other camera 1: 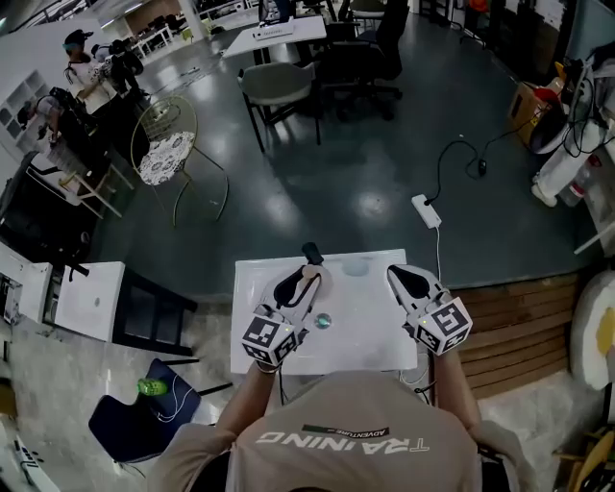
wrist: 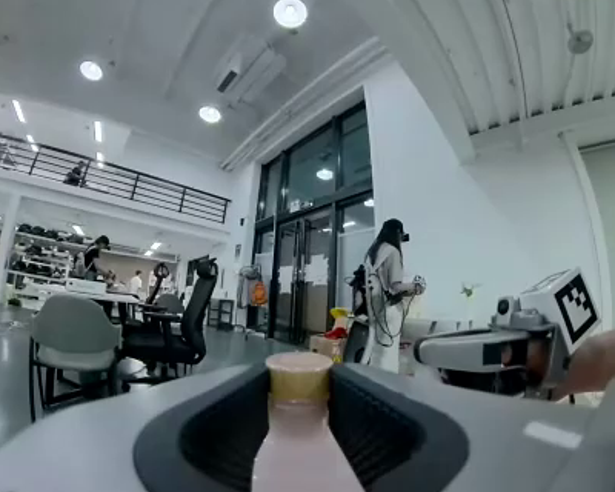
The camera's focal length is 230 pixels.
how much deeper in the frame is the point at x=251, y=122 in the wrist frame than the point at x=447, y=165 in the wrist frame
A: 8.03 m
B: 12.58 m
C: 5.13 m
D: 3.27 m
D
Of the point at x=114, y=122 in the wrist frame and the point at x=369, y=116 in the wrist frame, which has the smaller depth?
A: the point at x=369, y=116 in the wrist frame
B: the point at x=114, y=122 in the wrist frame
A
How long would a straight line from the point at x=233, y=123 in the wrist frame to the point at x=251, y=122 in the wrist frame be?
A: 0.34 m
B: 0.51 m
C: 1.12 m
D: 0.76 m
B
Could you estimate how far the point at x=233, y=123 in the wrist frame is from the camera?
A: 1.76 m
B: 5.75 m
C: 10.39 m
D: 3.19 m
B
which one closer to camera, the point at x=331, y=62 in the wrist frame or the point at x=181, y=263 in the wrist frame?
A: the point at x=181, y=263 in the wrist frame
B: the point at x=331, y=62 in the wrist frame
B
